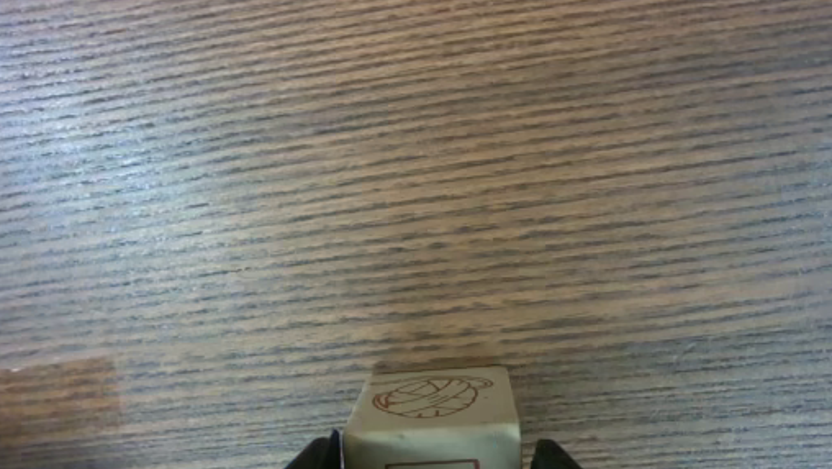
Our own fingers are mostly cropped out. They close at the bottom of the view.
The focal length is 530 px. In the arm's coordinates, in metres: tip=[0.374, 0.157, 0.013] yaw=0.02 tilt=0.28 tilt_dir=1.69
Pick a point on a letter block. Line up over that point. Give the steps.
Letter block: pixel (431, 441)
Spot straight below the gripper: (434, 464)
Gap right in the picture ≈ 0.000 m
Gap up in the picture ≈ 0.008 m
Picture right, in the arm's axes = (cos(yaw), sin(yaw)) = (cos(0.02), sin(0.02)) = (1.000, 0.020)
Picture up, in the arm's axes = (-sin(yaw), cos(yaw)) = (-0.020, 1.000)
Move = gap right × picture right + gap up × picture up = 0.000 × (1.000, 0.020) + 0.008 × (-0.020, 1.000) = (0.000, 0.008) m
Goal = tip + move = (0.374, 0.157) + (0.000, 0.008) = (0.374, 0.165) m
Distance to move = √(0.000² + 0.008²) = 0.008 m
Lined up before the move (within 0.02 m)? 0.008 < 0.02, so yes
